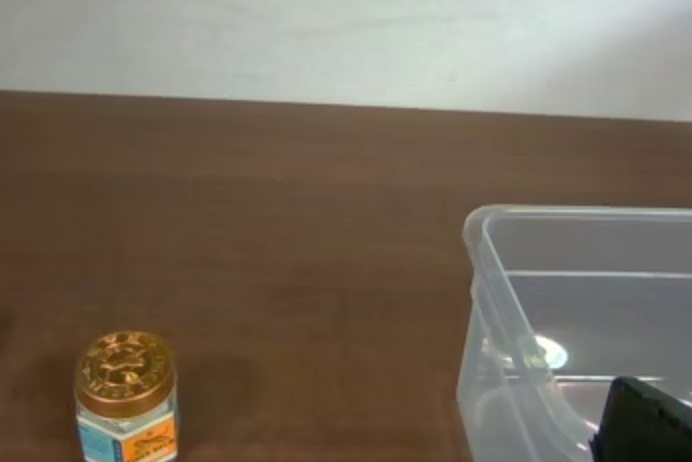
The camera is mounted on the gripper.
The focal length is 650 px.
After exchanging the two side halves of this picture, would the right half contain the jar?
yes
If this photo were printed and then turned round through a full circle, which side would the gold lid be on, left or right?
left
